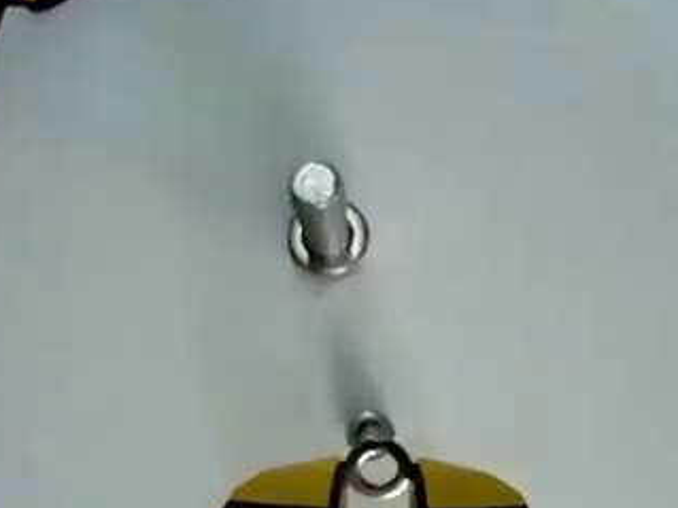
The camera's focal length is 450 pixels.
Measured from the camera, the spot at pixel x=213, y=154 is 24 cm away.
Judging by eye, the spot at pixel x=260, y=266 is 21 cm from the camera.
Judging by eye, the spot at pixel x=173, y=164 is 24 cm from the camera.
Between the spot at pixel x=32, y=37 and the spot at pixel x=213, y=154, the distance is 25 cm.
The straight-line distance between the spot at pixel x=260, y=266 and the spot at pixel x=173, y=164 is 8 cm.
The spot at pixel x=451, y=217 is at a depth of 22 cm.
